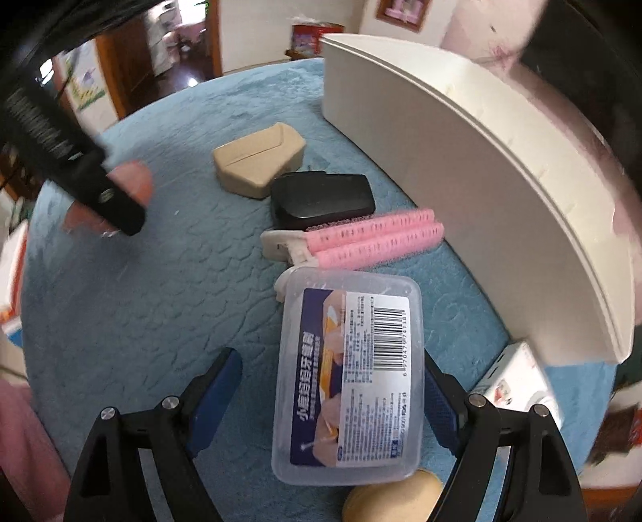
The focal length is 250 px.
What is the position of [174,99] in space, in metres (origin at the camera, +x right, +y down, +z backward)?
(-0.186, -0.229, -0.199)

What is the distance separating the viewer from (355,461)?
0.234 feet

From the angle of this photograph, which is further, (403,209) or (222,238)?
(403,209)

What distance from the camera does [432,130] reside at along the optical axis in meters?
0.110

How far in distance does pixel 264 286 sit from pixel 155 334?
6.8 centimetres

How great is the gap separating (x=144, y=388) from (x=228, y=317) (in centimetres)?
6.4

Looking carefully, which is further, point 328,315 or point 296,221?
point 296,221

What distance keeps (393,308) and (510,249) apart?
8.0 centimetres

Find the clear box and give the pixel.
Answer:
[353, 378]

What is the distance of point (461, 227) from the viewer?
0.442 feet

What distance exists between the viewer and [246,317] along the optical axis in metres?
0.121

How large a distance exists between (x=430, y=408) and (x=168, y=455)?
9.3 cm

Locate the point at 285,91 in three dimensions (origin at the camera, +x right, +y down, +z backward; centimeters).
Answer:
(-4.4, -21.4, -21.2)

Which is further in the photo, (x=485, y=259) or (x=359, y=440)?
(x=485, y=259)

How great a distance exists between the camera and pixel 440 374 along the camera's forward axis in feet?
0.286

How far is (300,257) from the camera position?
4.50 inches

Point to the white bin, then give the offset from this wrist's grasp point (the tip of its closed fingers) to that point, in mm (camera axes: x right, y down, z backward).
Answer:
(462, 169), offset (73, -99, 20)

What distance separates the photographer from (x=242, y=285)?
127 mm

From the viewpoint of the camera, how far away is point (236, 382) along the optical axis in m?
0.102
